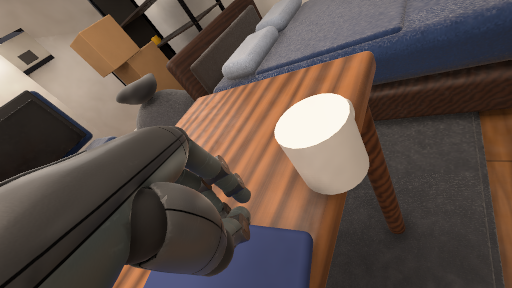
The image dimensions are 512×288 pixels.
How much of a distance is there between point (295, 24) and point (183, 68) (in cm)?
92.3

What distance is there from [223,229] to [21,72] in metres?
3.958

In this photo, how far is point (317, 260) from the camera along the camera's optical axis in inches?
9.75

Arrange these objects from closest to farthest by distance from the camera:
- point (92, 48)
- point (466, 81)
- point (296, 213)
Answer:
point (296, 213), point (466, 81), point (92, 48)

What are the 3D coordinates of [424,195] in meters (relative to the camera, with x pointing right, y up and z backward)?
(0.685, -0.209, -0.926)

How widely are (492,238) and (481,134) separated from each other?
1.535 ft

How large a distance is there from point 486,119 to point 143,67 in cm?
296.5

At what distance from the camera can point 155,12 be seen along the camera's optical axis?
334.6cm

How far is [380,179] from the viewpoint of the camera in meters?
0.675

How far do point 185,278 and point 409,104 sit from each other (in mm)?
1255

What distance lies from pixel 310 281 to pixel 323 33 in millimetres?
1426

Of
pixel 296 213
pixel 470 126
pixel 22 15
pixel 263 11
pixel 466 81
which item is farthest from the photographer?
pixel 22 15

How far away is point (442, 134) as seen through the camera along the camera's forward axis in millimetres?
1060

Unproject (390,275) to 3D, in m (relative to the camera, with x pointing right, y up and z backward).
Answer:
(0.478, -0.467, -0.809)

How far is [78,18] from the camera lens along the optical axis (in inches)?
129.33

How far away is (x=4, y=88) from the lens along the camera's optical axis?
103.83 inches

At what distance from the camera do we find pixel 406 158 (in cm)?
107.2

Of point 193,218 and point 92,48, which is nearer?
point 193,218

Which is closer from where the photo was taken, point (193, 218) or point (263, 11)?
point (193, 218)

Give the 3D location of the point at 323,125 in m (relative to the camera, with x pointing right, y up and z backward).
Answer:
(0.072, 0.020, -0.242)

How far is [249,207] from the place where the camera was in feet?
1.121

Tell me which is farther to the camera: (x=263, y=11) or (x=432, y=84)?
(x=263, y=11)

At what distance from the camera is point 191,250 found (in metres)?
0.090
